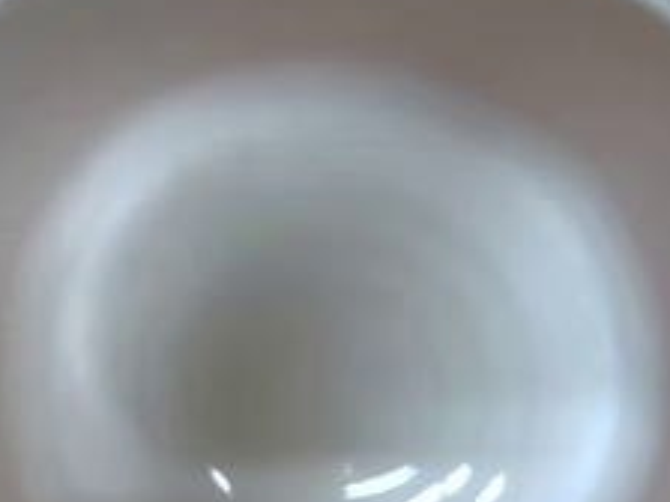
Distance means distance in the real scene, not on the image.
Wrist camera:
point-to-point distance the spot at (414, 330)–the spot at (240, 174): 0.033 m
range to the spot at (551, 476): 0.139 m
distance camera to the spot at (414, 330): 0.143 m
